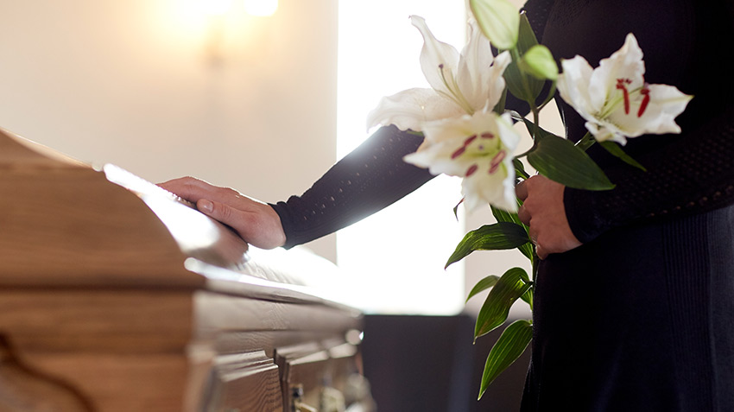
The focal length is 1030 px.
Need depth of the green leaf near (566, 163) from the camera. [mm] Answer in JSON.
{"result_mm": 1040}
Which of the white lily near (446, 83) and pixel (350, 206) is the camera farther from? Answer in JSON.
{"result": "pixel (350, 206)"}
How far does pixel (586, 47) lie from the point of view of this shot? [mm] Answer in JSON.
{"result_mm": 1402}
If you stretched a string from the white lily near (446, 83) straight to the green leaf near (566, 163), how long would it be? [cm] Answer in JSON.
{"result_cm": 15.4}
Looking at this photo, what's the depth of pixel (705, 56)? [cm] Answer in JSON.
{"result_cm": 130.9}
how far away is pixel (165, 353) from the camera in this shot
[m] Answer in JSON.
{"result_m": 0.852}
